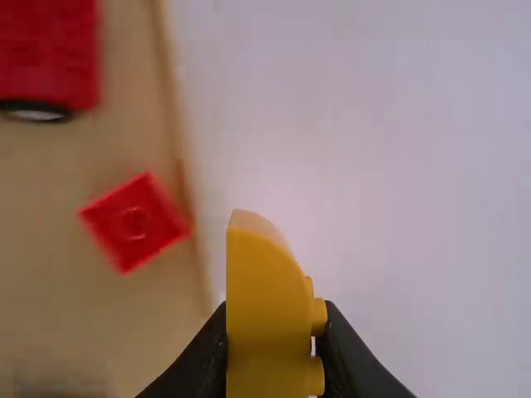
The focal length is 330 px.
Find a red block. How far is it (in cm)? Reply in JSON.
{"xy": [133, 221], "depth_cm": 13.2}
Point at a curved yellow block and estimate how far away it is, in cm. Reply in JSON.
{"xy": [275, 314], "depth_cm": 7.2}
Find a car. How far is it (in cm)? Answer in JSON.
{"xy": [48, 36], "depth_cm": 11.8}
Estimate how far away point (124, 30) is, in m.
0.145
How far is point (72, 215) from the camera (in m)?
0.145
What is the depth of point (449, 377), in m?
0.210
